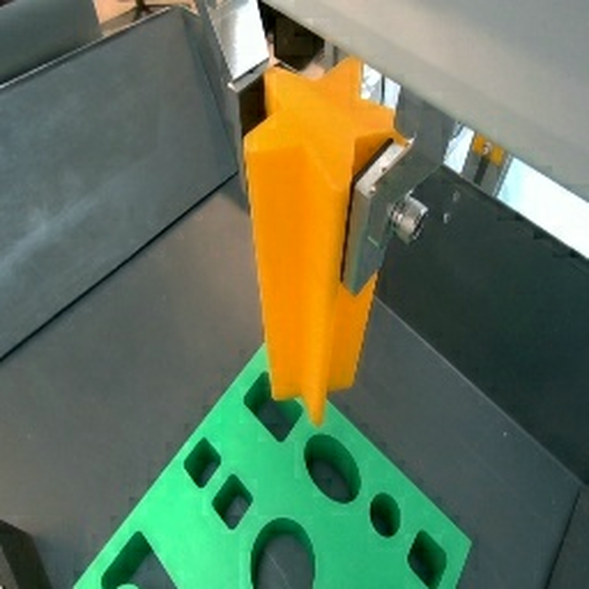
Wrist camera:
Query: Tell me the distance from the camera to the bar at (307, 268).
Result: about 146 mm
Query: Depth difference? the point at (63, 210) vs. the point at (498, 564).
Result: about 132 mm
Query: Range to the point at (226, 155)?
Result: about 579 mm
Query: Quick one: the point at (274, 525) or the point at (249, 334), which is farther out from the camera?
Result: the point at (249, 334)
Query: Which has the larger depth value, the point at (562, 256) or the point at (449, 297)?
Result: the point at (449, 297)
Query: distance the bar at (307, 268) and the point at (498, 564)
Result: about 323 mm
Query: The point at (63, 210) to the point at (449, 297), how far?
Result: about 477 mm
